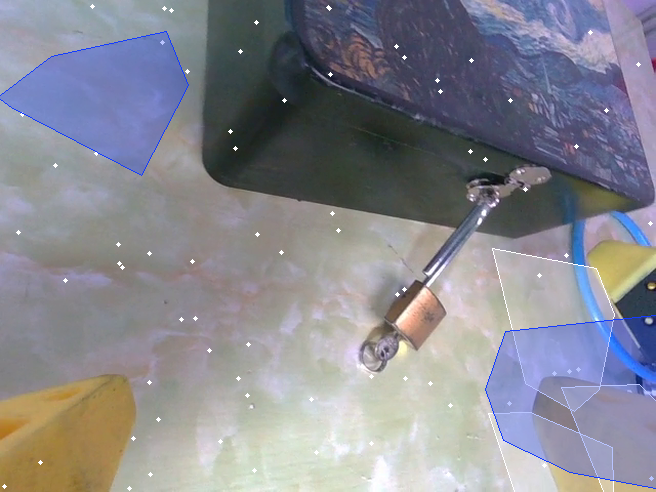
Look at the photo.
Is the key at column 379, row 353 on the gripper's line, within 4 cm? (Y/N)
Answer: N
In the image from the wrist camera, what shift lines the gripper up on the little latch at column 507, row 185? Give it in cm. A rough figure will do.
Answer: Right 8 cm, then up 1 cm
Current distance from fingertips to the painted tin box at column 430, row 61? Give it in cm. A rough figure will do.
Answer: 11 cm
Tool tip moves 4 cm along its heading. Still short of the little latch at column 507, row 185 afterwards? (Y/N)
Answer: Y
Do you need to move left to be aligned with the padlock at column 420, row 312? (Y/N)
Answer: N
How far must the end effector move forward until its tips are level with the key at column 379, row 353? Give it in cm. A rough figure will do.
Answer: 8 cm
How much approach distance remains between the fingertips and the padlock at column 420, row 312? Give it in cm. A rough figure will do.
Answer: 9 cm
